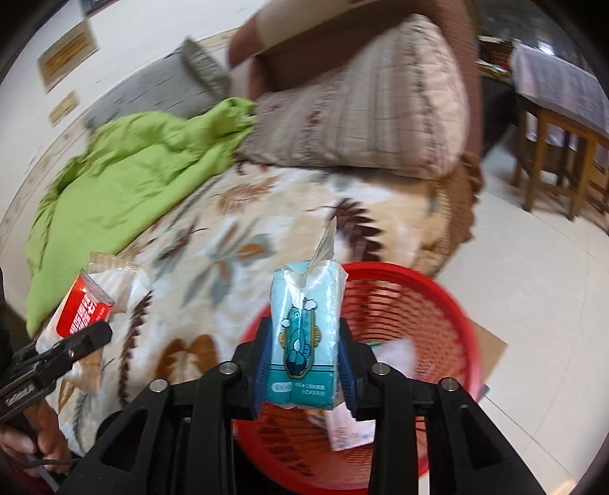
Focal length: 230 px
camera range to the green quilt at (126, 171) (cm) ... 61
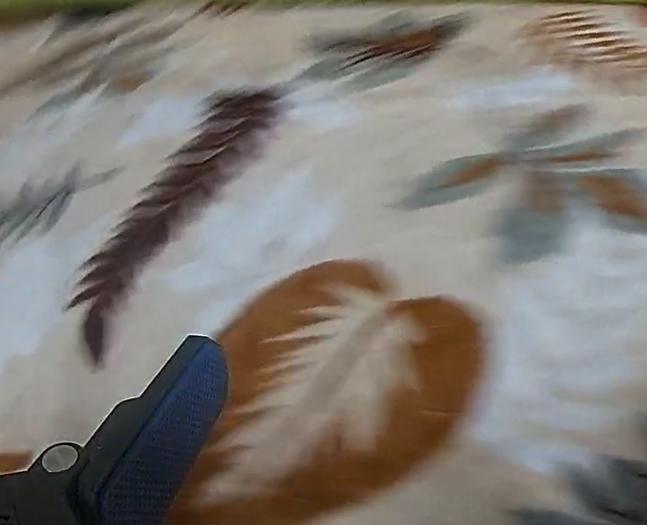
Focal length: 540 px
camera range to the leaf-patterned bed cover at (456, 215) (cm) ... 29
